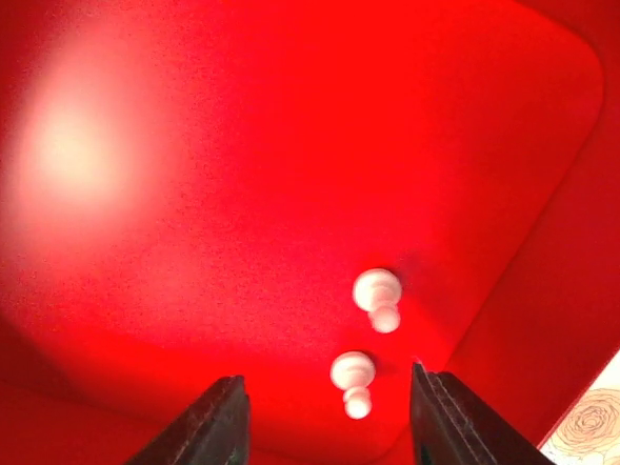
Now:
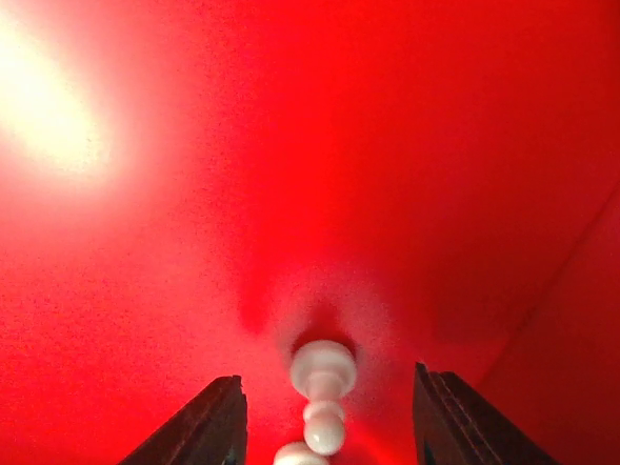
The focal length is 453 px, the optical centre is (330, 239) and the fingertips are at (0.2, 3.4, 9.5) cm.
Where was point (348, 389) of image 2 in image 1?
[398, 298]
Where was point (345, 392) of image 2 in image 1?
[396, 300]
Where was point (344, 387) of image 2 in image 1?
[395, 297]
